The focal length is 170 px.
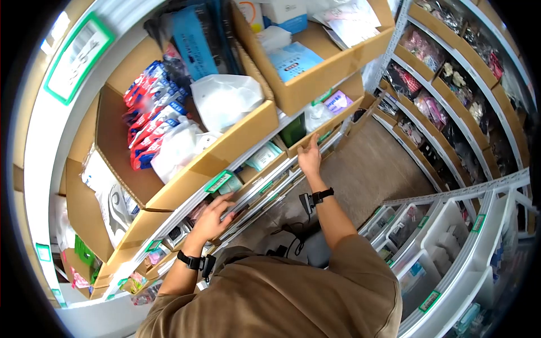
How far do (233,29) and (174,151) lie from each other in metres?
0.232

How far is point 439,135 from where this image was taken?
37.26 inches

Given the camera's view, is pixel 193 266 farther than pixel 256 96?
Yes

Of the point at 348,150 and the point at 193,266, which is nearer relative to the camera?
the point at 193,266

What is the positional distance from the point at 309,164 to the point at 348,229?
0.235 m

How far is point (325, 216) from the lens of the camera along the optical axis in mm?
476

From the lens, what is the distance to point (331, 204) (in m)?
0.483

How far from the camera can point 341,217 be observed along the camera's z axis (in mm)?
454

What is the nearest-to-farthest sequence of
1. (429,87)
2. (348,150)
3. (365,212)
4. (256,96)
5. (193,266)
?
1. (256,96)
2. (193,266)
3. (429,87)
4. (365,212)
5. (348,150)

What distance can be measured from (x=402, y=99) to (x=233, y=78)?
137.6 cm

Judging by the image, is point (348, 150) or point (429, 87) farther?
point (348, 150)

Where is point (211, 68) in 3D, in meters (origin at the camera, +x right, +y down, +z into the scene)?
(-0.110, -0.157, 0.230)

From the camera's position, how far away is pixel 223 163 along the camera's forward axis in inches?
12.65

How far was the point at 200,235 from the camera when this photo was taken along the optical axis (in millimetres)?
399

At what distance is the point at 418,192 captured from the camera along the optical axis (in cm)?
157.3

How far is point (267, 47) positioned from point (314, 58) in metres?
0.124

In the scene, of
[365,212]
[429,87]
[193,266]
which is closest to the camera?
[193,266]

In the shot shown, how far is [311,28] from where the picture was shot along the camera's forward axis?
1.341 ft

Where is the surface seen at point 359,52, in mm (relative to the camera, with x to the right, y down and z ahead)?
(166, -240, 278)

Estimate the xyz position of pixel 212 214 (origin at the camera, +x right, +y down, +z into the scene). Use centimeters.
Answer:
(-17.8, 12.7, 42.3)

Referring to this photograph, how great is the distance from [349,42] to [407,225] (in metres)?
1.096

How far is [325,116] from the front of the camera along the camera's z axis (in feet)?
2.137

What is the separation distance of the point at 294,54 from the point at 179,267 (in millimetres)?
610
